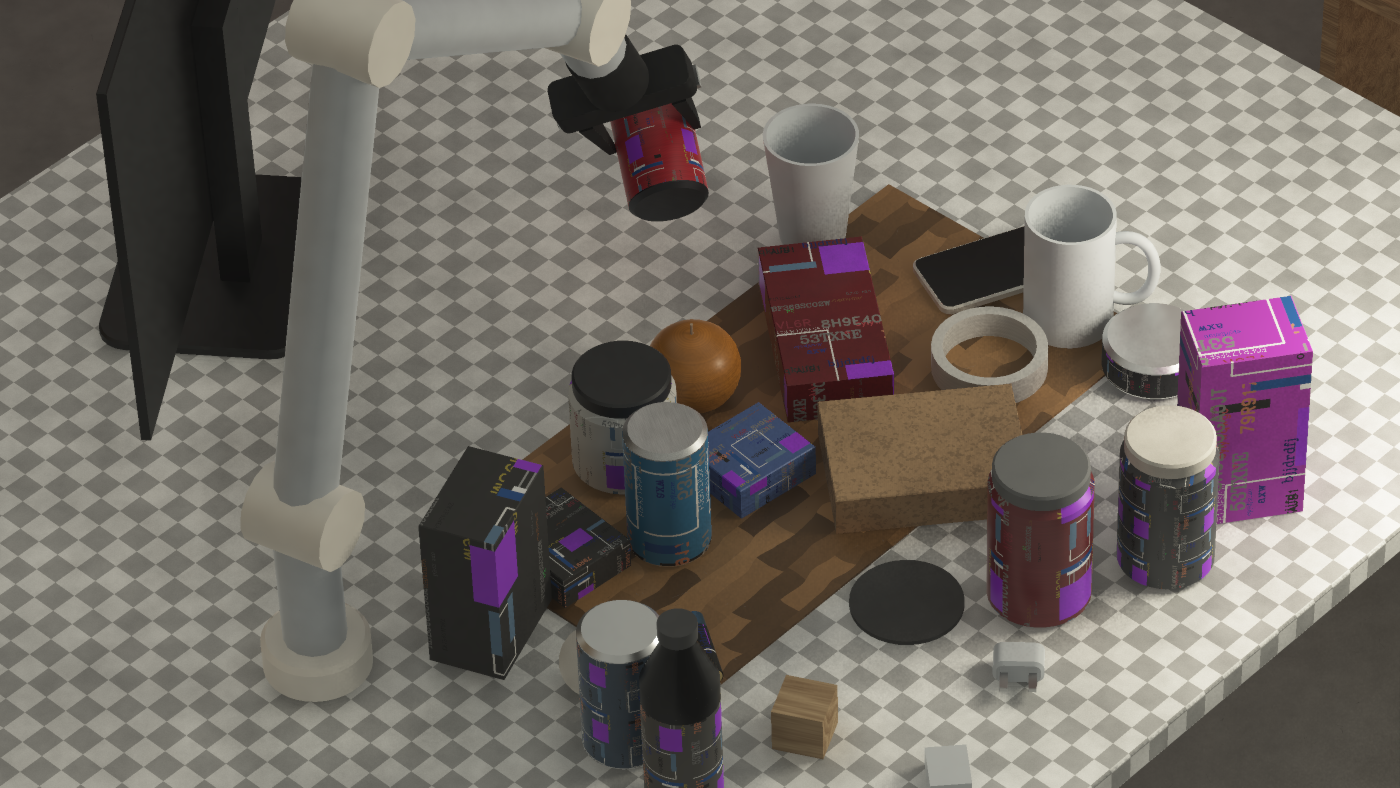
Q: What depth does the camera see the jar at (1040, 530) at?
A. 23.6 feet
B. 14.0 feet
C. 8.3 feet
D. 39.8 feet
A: B.
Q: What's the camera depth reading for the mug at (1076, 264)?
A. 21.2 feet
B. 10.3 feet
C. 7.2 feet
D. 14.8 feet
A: D.
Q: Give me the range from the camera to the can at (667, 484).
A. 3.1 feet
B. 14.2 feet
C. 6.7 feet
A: B.
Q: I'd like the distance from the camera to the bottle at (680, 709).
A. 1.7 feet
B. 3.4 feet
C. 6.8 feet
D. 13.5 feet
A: D.
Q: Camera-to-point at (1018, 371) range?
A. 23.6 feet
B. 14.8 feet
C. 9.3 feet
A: B.
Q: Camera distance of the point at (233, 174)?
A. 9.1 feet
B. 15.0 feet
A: B.
